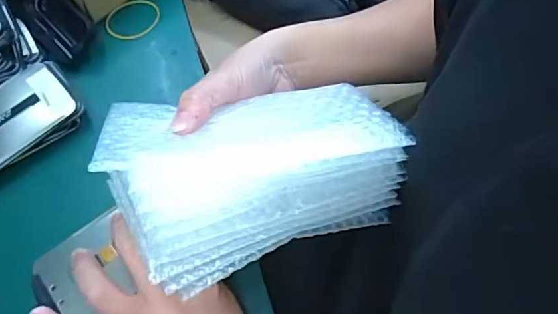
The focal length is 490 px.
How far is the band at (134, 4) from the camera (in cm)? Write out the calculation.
Opposite edges: (105, 19), (160, 19)
True size ≈ 6.0 cm
Size in the image = 160 − 105 = 55 px
Distance from the camera = focal length × true size / size in the image = 490 × 6.0 / 55 = 53.5 cm
